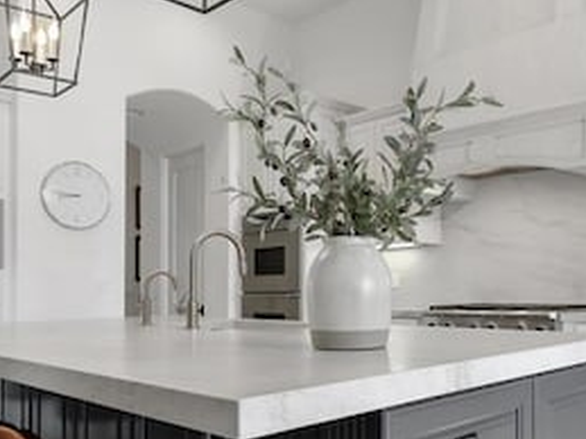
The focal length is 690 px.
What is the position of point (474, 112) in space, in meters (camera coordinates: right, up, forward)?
(1.12, 0.65, 4.29)

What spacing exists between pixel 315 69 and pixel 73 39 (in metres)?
2.18

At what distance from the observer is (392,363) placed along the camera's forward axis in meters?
1.28

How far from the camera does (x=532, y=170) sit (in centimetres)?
448

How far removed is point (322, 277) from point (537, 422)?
23.6 inches

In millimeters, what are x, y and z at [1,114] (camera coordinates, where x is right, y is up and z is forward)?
(-1902, 669, 4687)

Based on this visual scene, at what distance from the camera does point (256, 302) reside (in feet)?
19.1

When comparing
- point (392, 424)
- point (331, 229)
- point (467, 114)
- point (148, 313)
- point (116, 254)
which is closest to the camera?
point (392, 424)

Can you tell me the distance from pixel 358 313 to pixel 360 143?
3.62m

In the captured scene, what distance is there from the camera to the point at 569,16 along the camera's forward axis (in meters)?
4.00

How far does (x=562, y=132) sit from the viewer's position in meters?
3.80

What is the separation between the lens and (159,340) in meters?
2.01

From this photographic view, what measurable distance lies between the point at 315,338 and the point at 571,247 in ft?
10.3

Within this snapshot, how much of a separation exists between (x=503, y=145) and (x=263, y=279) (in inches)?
95.8

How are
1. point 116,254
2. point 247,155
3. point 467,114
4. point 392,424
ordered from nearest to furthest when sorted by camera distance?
point 392,424 → point 467,114 → point 116,254 → point 247,155

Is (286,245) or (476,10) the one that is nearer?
(476,10)

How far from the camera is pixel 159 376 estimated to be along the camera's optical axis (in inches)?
45.8

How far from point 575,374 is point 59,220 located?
392 cm

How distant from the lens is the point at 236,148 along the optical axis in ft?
20.3

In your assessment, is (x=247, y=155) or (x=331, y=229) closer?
(x=331, y=229)

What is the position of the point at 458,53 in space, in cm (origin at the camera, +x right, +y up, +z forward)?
(108, 106, 455)

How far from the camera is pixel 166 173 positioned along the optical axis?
7155 millimetres

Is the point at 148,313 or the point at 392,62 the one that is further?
the point at 392,62
